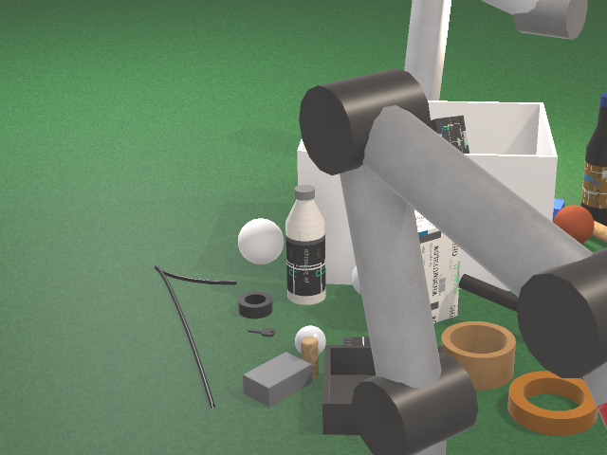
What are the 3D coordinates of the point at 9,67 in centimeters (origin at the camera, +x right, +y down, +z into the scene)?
(-78.2, -42.6, 289.3)

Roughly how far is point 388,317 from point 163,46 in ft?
7.062

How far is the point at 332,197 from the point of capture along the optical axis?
1640mm

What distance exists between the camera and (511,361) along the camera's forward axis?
142.2 centimetres

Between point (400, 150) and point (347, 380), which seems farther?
point (347, 380)

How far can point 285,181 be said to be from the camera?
6.896 feet

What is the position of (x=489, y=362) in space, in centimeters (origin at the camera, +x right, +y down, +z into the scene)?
(24.0, 17.4, 139.8)

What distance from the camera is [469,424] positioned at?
43.11 inches

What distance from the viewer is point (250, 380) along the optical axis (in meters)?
1.395

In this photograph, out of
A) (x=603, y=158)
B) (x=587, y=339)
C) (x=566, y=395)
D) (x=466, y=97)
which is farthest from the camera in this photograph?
(x=466, y=97)

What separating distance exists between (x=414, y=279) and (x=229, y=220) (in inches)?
36.15

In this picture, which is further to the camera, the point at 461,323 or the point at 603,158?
the point at 603,158

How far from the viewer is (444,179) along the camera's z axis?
945mm

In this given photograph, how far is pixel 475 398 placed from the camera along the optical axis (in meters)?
1.087

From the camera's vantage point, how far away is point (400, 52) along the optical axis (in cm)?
296.1

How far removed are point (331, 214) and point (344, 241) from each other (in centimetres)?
4.8

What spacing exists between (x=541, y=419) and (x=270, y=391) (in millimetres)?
336
